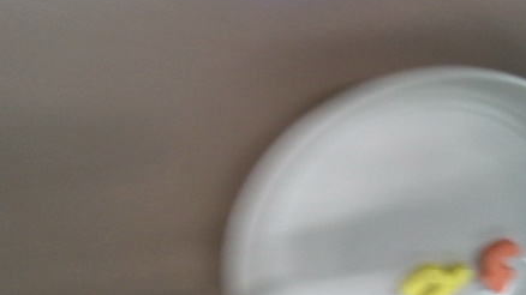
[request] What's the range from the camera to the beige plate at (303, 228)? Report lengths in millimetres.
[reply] 237 millimetres
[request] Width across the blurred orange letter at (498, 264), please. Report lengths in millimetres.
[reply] 21 millimetres
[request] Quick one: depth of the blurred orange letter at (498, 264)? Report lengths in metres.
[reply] 0.25 metres
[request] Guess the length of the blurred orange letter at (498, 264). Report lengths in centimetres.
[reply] 3 centimetres
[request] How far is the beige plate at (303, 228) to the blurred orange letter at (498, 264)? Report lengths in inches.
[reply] 4 inches
